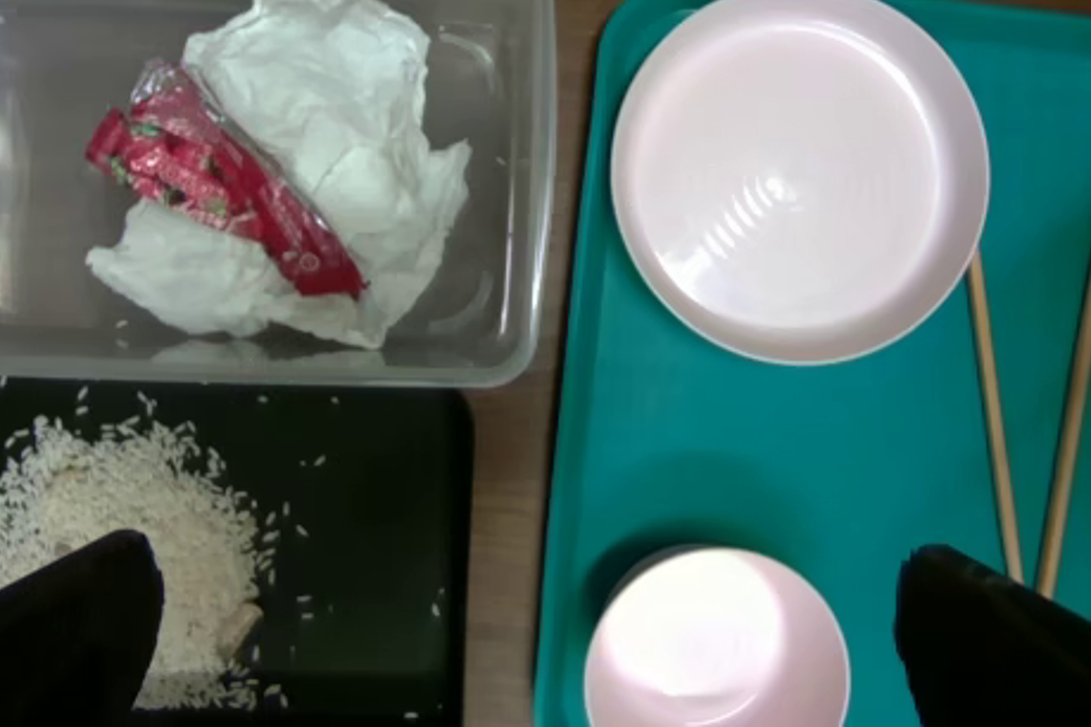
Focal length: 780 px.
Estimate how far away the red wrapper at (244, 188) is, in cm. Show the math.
True span ≈ 11.8 cm
Opposite edges: (129, 111), (352, 260)
Span in the image = √((352 - 129)² + (260 - 111)²) = 268 px
Distance from the camera = focal length × true span / span in the image = 780 × 11.8 / 268 = 34.3 cm
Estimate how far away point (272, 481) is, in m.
0.38
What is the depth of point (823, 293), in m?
0.39
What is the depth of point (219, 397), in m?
0.38
